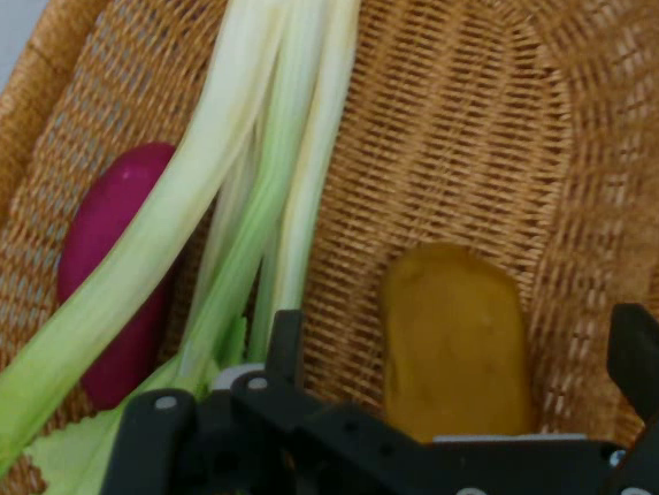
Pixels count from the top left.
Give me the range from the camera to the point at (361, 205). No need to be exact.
around 31 cm
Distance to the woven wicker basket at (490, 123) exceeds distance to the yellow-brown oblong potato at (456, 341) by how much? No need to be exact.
around 8 cm
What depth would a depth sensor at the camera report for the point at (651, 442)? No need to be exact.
around 11 cm
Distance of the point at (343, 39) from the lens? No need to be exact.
around 31 cm
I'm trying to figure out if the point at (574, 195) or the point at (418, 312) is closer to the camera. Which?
the point at (418, 312)
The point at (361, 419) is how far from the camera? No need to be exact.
around 12 cm
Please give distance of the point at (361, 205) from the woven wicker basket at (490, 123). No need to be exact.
around 7 cm
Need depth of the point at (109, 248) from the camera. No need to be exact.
around 28 cm
